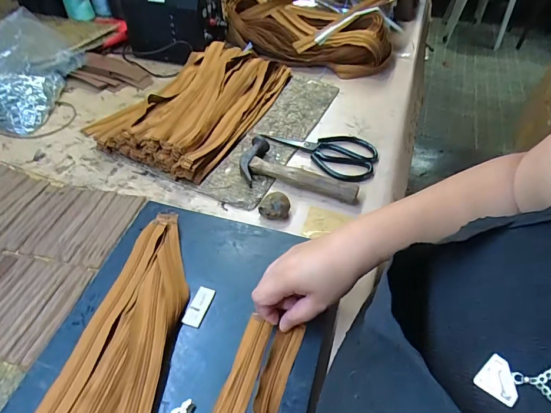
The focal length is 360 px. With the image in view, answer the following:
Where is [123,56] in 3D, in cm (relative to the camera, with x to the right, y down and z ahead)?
(-34.8, -34.4, 82.4)

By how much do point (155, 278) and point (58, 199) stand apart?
0.25 m

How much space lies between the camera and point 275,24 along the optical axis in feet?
2.73

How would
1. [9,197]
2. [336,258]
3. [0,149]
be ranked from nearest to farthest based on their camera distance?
[336,258] < [9,197] < [0,149]

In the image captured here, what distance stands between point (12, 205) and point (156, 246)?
0.875ft

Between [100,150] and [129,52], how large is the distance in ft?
1.04

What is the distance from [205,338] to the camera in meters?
0.41

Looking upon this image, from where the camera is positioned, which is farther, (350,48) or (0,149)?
(350,48)

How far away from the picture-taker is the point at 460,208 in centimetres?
36.5

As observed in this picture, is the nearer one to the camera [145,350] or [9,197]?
[145,350]

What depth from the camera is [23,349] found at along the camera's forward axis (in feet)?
1.35

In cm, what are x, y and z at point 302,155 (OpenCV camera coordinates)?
(4.7, -9.1, 63.5)

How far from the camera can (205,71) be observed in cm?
74.4

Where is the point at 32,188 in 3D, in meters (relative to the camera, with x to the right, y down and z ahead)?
(-0.387, -0.029, 0.571)

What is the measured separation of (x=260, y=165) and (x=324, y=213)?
13.1 centimetres

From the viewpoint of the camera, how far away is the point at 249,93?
27.99 inches

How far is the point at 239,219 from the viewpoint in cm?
55.3

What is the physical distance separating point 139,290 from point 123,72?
557 mm

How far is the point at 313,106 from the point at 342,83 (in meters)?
0.11

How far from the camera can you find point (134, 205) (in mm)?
538

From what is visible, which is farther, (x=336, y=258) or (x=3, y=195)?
(x=3, y=195)

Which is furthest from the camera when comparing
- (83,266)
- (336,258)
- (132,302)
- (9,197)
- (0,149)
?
(0,149)

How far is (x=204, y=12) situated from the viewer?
76.7 centimetres
